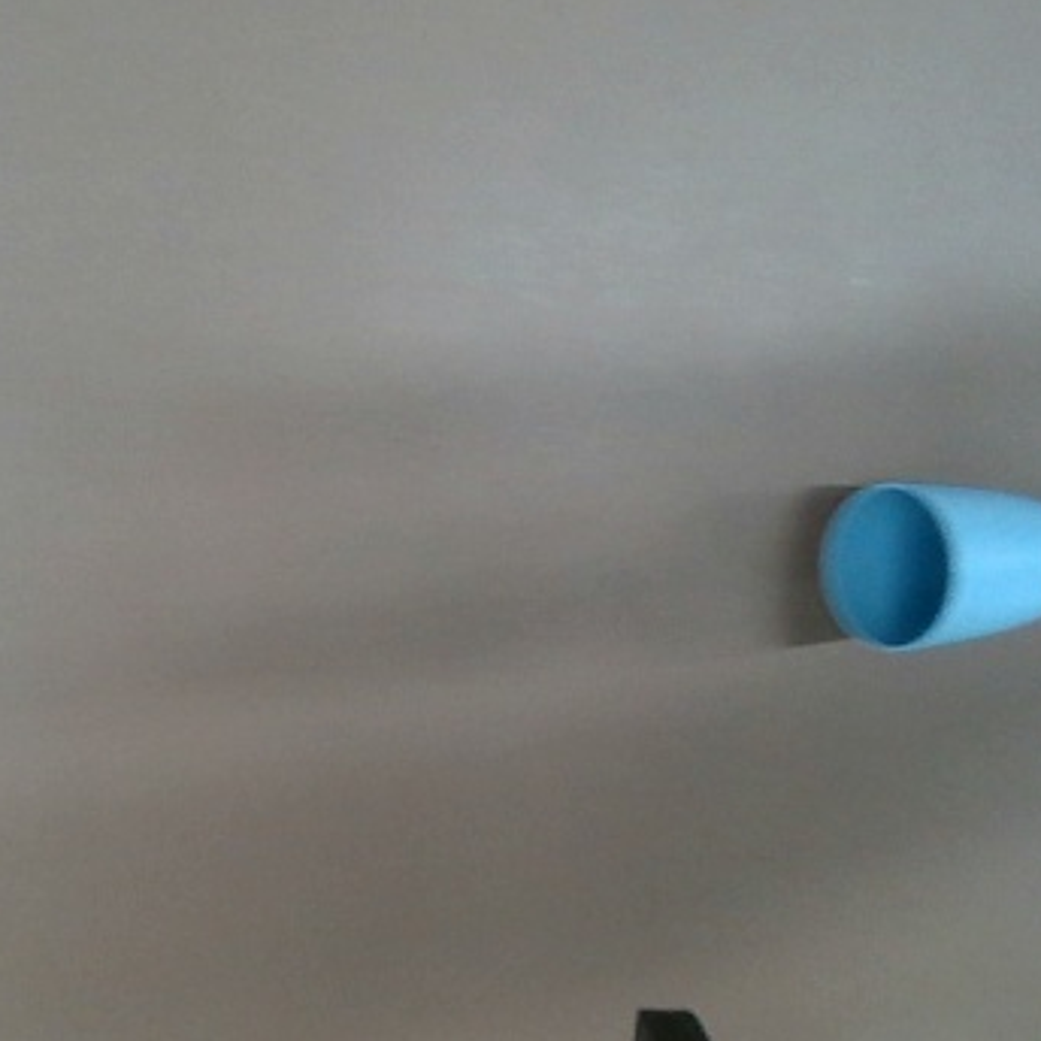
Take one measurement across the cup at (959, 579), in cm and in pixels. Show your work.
True span ≈ 7.0 cm
Edge pixels: (959, 488), (959, 640)
Span in pixels = 640 − 488 = 152 px
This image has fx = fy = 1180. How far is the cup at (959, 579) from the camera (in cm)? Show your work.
Distance = focal length × true span ÷ span in pixels = 1180 × 7.0 ÷ 152 = 54.3 cm
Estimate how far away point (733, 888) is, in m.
0.61
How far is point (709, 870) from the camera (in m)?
0.60
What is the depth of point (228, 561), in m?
0.49
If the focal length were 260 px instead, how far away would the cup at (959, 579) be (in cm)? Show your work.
Distance = focal length × true span ÷ span in pixels = 260 × 7.0 ÷ 152 = 12.0 cm
